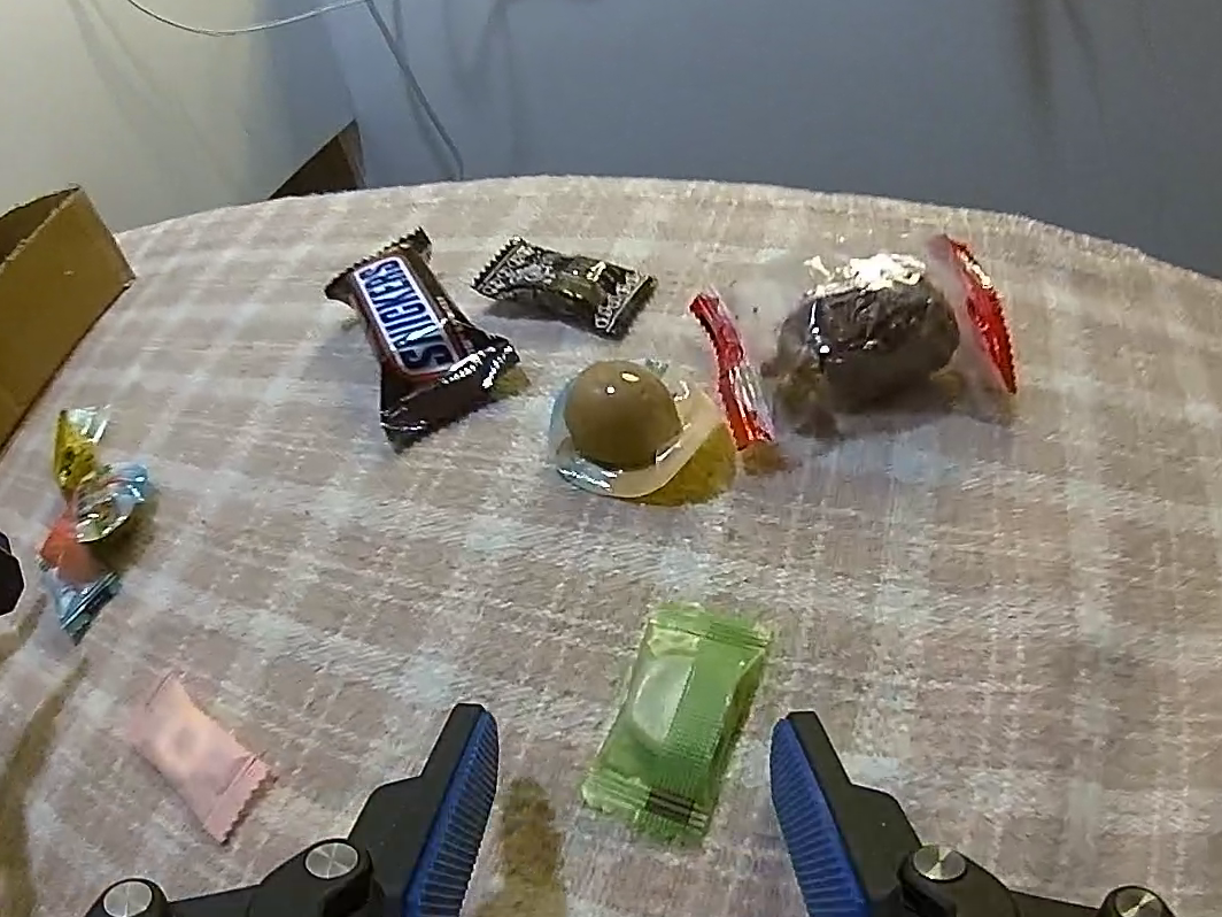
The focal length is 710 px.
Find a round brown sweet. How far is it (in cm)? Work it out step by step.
Position in the image: (619, 409)
Endpoints: (564, 415), (678, 415)
Span in the image = 678 - 564 = 114 px
True span ≈ 2.8 cm
Depth = focal length * true span / span in the image = 710 * 2.8 / 114 = 17.4 cm
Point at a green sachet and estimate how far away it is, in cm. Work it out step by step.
Position in the image: (657, 772)
Endpoints: (623, 700), (735, 739)
Span in the image = sqrt((735 - 623)^2 + (739 - 700)^2) = 119 px
True span ≈ 2.4 cm
Depth = focal length * true span / span in the image = 710 * 2.4 / 119 = 14.3 cm
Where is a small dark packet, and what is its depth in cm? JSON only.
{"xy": [440, 368], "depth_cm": 18.5}
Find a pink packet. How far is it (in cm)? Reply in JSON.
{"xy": [198, 756], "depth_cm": 14.2}
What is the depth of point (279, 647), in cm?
15.9
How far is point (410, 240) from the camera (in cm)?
21.3
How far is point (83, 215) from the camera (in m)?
0.244
